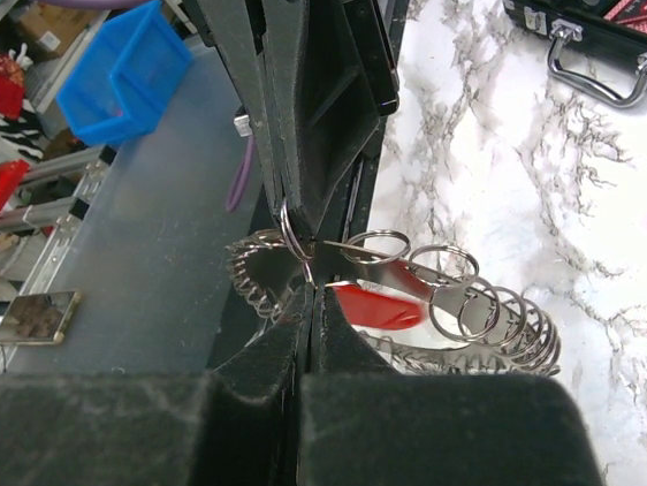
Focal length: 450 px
[request] Which sits further from the lens, pixel x=465, y=40 or pixel x=103, y=97?
[reply] pixel x=103, y=97
[request] What's the z-distance of pixel x=115, y=24 from the camera?
[reply] 86.1cm
[request] Would pixel x=598, y=450 be farther from the viewpoint than pixel x=105, y=236?
[reply] no
[request] Pixel x=33, y=281 and pixel x=571, y=171: which of them is farther from the lens?
[reply] pixel x=33, y=281
[request] Give me the direct distance from pixel x=115, y=24 to pixel x=598, y=450.
[reply] 98.2cm
